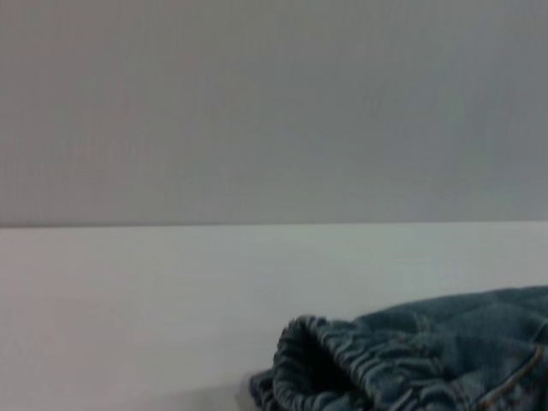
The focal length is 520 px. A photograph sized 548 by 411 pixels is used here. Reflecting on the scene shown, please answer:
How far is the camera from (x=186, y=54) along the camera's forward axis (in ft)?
1.14

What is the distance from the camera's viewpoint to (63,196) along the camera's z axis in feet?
1.23

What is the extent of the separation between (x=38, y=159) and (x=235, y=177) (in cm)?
14.3

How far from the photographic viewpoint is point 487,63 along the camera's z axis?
44.4cm

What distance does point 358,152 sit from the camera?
1.464ft

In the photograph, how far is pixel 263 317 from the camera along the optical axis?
1.129 feet

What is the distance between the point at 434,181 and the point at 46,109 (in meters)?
0.35

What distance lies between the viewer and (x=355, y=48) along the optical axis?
1.272 ft

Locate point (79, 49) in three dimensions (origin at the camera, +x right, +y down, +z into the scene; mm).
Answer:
(-116, -98, 324)

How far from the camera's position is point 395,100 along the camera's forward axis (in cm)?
42.9

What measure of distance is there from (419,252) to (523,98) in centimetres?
17.1

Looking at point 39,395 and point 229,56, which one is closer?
point 39,395

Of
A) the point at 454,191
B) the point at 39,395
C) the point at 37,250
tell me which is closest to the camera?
the point at 39,395

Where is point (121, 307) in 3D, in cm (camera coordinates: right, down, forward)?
(-9.0, 6.2, 32.3)

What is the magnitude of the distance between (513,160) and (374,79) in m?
0.21

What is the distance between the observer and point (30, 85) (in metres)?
0.33

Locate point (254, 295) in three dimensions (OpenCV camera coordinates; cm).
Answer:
(-0.9, 6.1, 36.2)

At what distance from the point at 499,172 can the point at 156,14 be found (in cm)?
37.5

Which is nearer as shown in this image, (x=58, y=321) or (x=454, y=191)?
(x=58, y=321)

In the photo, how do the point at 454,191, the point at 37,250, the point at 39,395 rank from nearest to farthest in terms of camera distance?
the point at 39,395 < the point at 37,250 < the point at 454,191

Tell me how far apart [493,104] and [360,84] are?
147 millimetres

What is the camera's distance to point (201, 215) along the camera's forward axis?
425 mm
